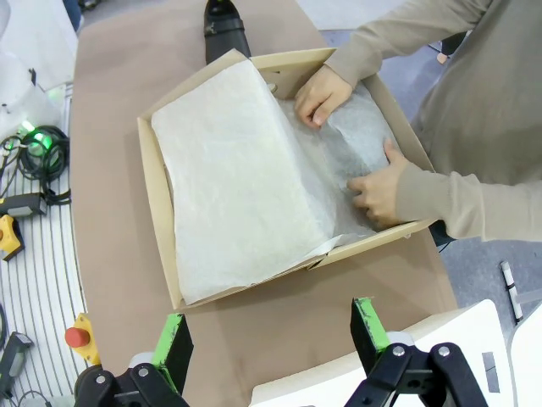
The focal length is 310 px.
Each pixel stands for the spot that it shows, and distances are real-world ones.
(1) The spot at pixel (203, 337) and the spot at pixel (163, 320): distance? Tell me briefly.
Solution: 2.5 in
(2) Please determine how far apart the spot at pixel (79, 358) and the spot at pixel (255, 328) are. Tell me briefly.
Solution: 15.5 in
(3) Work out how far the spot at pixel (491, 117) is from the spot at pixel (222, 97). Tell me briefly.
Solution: ~17.8 in
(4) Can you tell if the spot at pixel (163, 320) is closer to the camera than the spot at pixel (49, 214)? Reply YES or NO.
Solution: YES
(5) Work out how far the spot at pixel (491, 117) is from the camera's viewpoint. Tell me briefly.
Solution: About 16.1 in from the camera.
